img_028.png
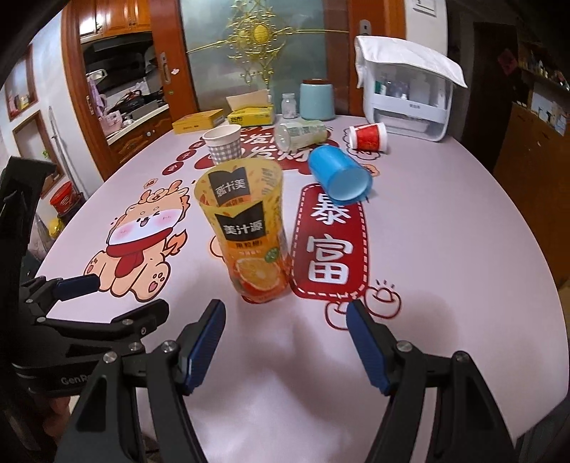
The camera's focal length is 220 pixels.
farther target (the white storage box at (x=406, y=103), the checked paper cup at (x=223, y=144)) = The white storage box
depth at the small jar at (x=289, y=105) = 59.7 cm
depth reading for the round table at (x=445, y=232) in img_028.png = 26.3 cm
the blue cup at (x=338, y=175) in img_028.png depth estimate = 27.4 cm
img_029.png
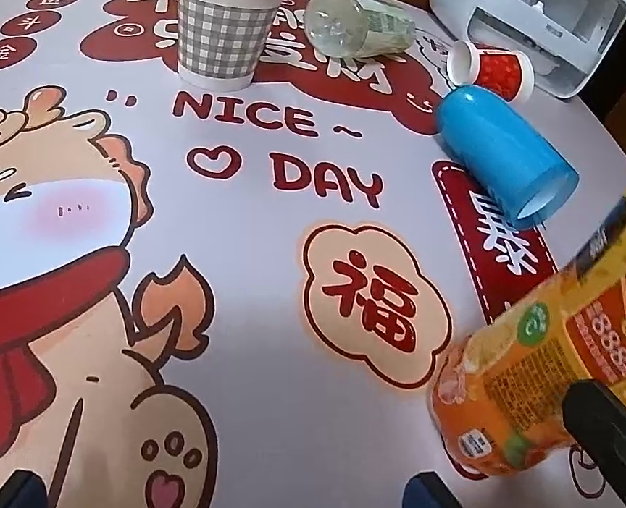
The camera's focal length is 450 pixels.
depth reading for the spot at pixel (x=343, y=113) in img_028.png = 66.5 cm
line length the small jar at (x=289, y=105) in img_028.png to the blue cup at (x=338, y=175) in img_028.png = 48.3 cm
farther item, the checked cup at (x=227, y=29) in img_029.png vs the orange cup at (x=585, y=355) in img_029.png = The checked cup
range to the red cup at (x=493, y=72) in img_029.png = 41.3 cm
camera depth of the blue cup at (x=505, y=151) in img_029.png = 27.8 cm
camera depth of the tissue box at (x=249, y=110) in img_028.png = 56.6 cm
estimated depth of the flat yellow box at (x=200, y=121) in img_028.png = 62.5 cm
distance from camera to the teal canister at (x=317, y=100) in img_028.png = 54.2 cm
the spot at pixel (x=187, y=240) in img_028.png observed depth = 28.6 cm
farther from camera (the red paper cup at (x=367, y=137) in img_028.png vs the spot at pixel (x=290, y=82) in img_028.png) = The spot at pixel (x=290, y=82) in img_028.png
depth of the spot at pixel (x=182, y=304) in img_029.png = 17.6 cm
